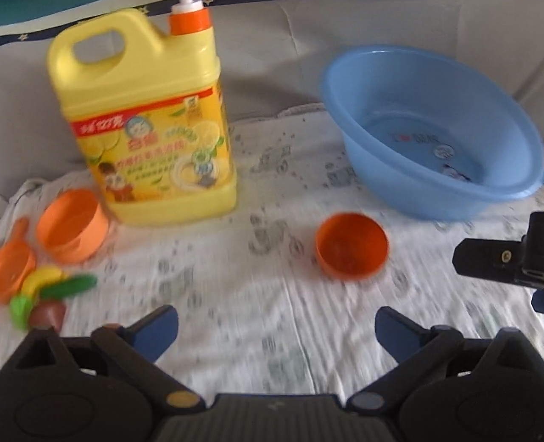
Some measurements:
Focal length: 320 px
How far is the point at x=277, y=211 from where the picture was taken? 33.4 cm
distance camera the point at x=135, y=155 26.5 cm
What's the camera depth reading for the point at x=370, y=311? 25.9 cm
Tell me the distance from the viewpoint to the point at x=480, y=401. 4.9 cm
